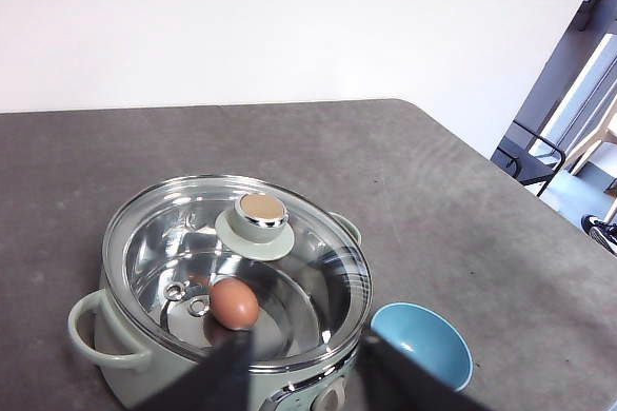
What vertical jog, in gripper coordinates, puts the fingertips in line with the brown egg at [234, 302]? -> down: 0.143 m
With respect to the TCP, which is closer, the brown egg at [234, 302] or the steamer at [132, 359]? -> the steamer
